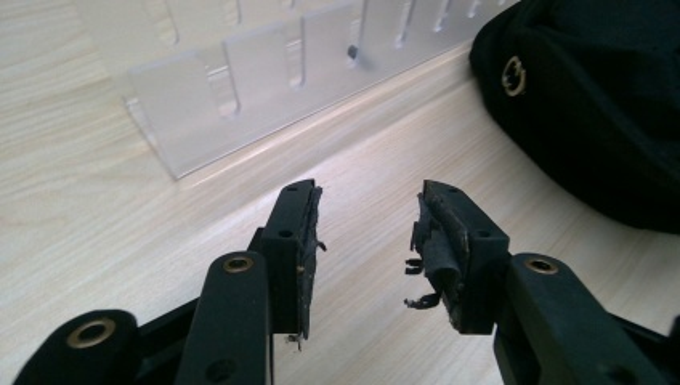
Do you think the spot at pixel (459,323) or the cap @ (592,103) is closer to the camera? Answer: the spot at pixel (459,323)
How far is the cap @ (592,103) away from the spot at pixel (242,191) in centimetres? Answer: 18.7 cm
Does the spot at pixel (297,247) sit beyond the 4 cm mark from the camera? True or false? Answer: true
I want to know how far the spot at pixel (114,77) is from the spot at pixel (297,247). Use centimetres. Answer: 17.7 cm
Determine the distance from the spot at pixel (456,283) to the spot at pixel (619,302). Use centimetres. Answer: 15.5 cm
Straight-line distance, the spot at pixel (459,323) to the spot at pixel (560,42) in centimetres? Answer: 18.0 cm
